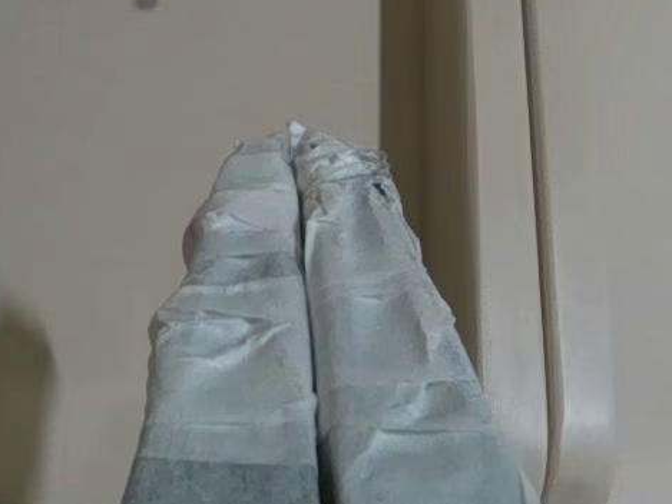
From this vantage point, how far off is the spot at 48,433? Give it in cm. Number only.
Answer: 19.0
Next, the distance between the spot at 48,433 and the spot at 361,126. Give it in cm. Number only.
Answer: 10.5
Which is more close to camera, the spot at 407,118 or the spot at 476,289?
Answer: spot at 476,289
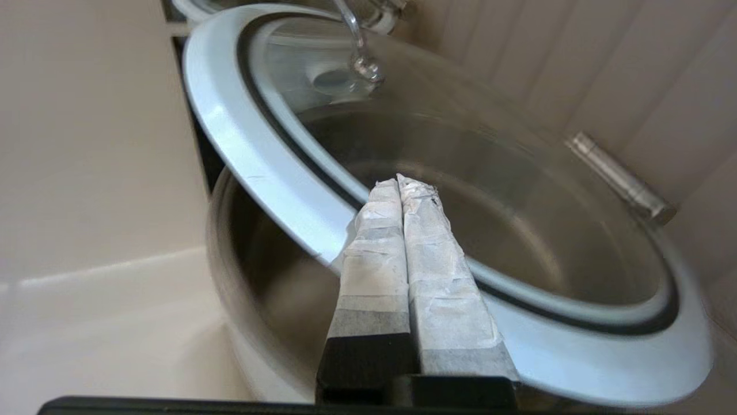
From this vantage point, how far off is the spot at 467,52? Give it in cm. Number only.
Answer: 60.6
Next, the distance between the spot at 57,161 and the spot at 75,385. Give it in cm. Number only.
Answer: 28.6
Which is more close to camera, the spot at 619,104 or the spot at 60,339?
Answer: spot at 60,339
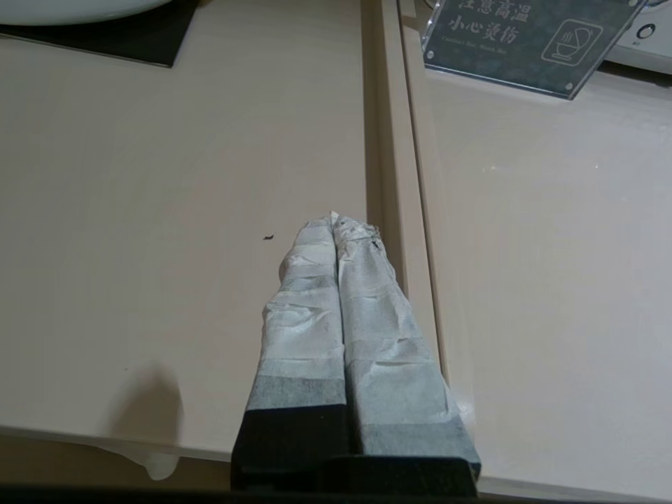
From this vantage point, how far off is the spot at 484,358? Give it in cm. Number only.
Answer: 26.0
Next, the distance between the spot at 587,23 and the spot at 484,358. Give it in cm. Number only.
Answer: 29.1
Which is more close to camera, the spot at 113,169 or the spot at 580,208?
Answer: spot at 113,169
